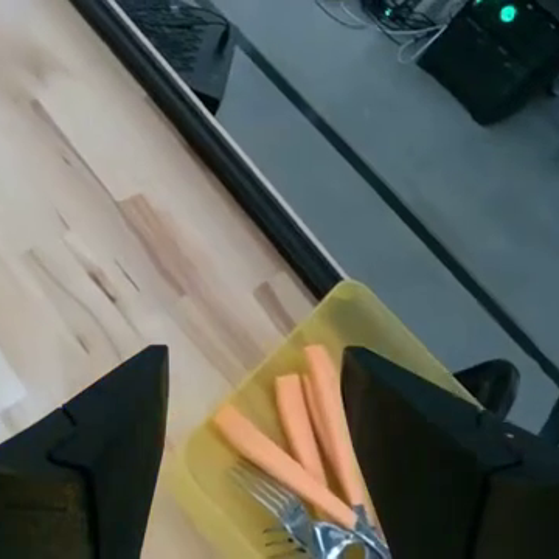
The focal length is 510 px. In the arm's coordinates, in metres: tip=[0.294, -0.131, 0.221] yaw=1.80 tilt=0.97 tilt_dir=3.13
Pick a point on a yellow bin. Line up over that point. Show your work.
Yellow bin: at (353, 320)
Spot straight below the gripper: (99, 514)
Offset right in the image: about 0.159 m
Offset up in the image: about 0.129 m
Image right, in the arm's axes = (cos(yaw), sin(yaw)) = (cos(1.80), sin(1.80)) = (-0.227, 0.974)
Image up, in the arm's axes = (-sin(yaw), cos(yaw)) = (-0.974, -0.227)
Move = offset right * image right + offset up * image up = 0.159 * (-0.227, 0.974) + 0.129 * (-0.974, -0.227) = (-0.162, 0.126) m
Target = tip + move = (0.294, -0.131) + (-0.162, 0.126) = (0.132, -0.005) m
Distance to move = sqrt((-0.162)^2 + 0.126^2) = 0.205 m
Lined up to begin with (within 0.02 m)? 0.205 >= 0.02, so no
